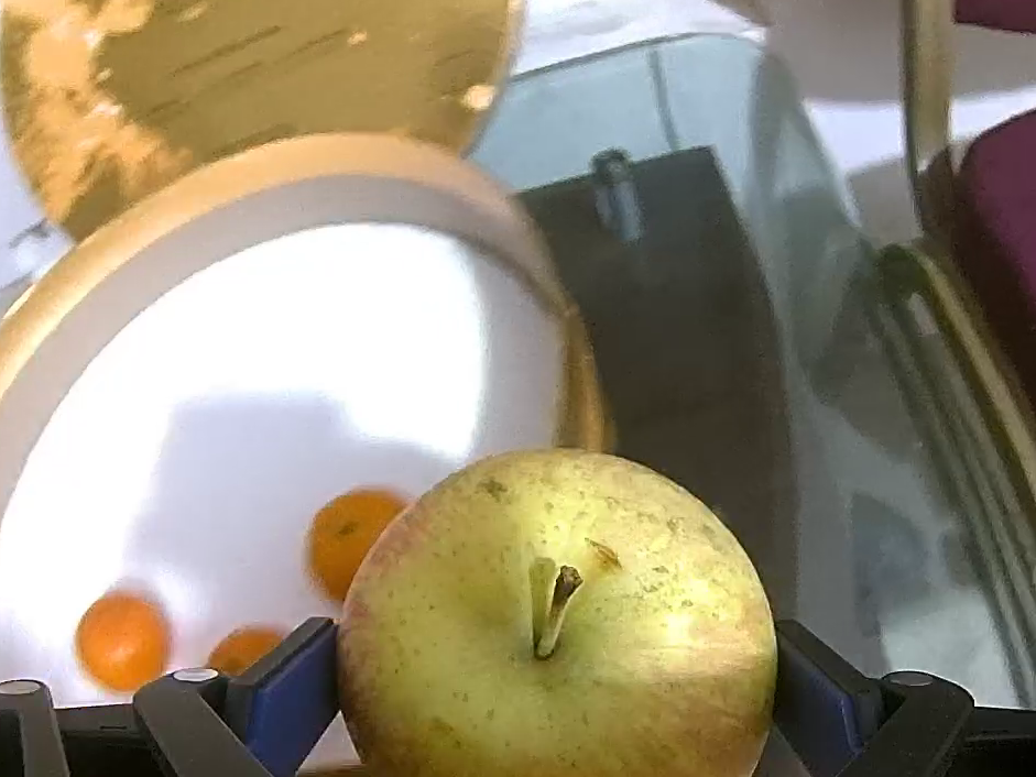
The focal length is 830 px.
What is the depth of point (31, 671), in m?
0.338
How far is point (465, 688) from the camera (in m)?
0.111
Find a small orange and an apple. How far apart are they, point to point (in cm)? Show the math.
Small orange: pixel (339, 537), depth ≈ 28.7 cm
Apple: pixel (559, 642), depth ≈ 11.1 cm
Difference across the image ≈ 8.0 cm
Depth difference = 28.7 − 11.1 = 17.6 cm
Straight-line distance = √(difference across the image² + depth difference²) = √(8.0² + 17.6²) = 19.3 cm
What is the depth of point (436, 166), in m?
0.355
